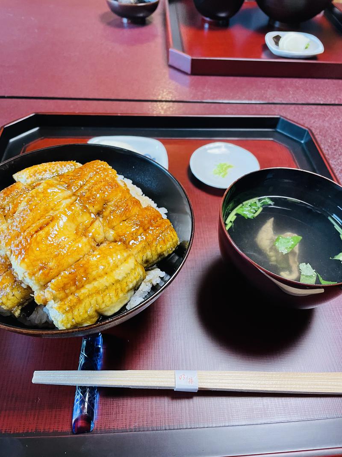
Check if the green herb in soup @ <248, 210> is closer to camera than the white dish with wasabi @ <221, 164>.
yes
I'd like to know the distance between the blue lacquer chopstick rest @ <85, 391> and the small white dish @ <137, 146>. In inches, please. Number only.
9.7
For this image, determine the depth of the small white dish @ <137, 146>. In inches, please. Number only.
15.9
